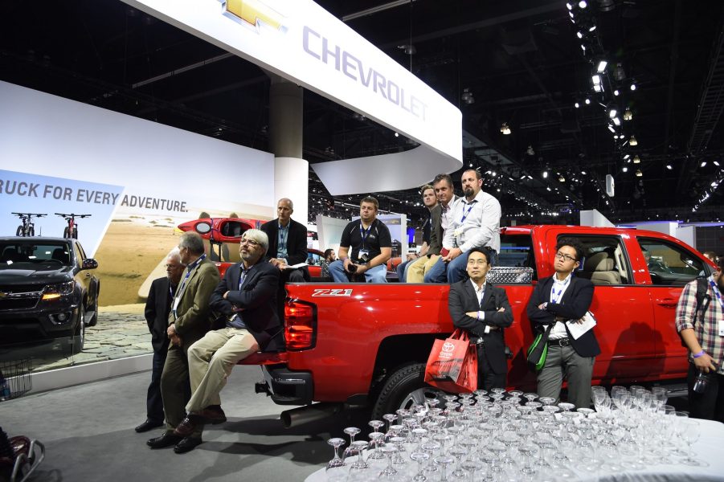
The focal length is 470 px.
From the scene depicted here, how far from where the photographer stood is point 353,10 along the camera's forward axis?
888 cm

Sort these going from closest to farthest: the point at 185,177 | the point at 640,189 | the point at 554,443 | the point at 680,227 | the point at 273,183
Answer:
the point at 554,443 → the point at 185,177 → the point at 273,183 → the point at 680,227 → the point at 640,189

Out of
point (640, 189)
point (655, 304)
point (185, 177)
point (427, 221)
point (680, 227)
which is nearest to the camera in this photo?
point (655, 304)

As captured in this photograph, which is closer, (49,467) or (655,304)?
(49,467)

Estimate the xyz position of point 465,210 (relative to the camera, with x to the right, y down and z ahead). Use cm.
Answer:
(87, -26, 391)

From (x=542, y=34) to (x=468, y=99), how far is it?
243 centimetres

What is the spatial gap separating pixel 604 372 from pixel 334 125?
1407 cm

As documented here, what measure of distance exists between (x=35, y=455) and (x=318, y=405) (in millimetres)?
1982

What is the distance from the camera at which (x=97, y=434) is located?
3.96m

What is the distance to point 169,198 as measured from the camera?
8.35 m

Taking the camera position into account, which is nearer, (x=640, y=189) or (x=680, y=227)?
(x=680, y=227)

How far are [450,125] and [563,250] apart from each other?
5.71m

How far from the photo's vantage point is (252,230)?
377cm

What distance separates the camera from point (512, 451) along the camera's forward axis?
1567mm

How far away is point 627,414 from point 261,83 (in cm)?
1397

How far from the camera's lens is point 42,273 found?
5.55 meters

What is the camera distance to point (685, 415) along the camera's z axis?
2.08 metres

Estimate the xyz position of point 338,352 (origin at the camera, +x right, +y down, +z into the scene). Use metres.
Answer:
(-0.15, 0.72, 3.03)

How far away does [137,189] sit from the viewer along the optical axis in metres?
7.80

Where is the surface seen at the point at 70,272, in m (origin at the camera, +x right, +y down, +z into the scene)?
(-3.61, 0.39, 5.80)

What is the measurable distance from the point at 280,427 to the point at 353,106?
12.3ft

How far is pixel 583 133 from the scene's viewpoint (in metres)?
17.3

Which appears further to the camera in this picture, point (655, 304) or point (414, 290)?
point (655, 304)
